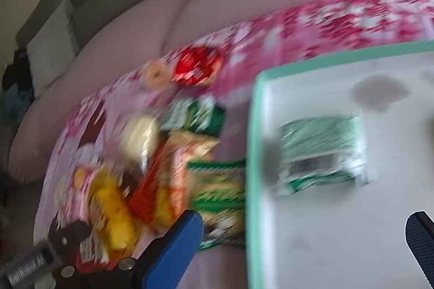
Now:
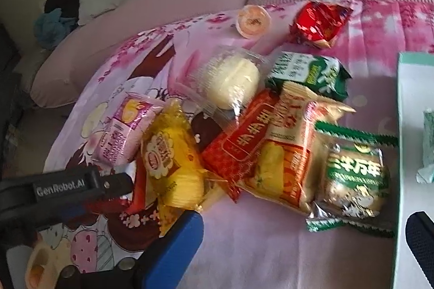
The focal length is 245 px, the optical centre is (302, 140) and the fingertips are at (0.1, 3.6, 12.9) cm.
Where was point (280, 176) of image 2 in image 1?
[166, 213]
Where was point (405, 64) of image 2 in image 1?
[267, 82]
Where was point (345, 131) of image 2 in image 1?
[209, 165]
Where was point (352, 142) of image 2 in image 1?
[213, 174]
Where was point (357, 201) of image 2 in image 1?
[220, 224]
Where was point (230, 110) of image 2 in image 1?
[139, 164]
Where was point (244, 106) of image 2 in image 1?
[150, 157]
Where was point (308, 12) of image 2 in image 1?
[183, 60]
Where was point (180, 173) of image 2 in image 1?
[112, 223]
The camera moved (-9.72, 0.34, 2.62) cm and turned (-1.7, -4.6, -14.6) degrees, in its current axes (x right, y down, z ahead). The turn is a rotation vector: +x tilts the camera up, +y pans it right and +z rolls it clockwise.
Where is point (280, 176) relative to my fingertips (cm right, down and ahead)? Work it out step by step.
In image 1: (166, 213)
Lens distortion: too large to triangulate
Depth ≈ 16.5 cm
Right of the camera = (x − centre x) × depth / focal length = (280 − 302) × 16.5 / 245 = -1.5 cm
Down from the camera = (y − centre y) × depth / focal length = (176 − 140) × 16.5 / 245 = 2.4 cm
From the fingertips = (right, down, depth) − fingertips = (-1.5, 2.4, 16.5) − (0.1, 3.6, 12.9) = (-1.6, -1.2, 3.6) cm
Between the fingers? no
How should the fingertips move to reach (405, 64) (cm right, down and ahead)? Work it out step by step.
In image 1: (267, 82)
Lens distortion: too large to triangulate
Depth ≈ 21.7 cm
Right of the camera ≈ 10.0 cm
Down from the camera ≈ -7.4 cm
From the fingertips = (right, down, depth) − fingertips = (10.0, -7.4, 21.7) − (0.1, 3.6, 12.9) = (9.9, -11.0, 8.8) cm
Between the fingers? no
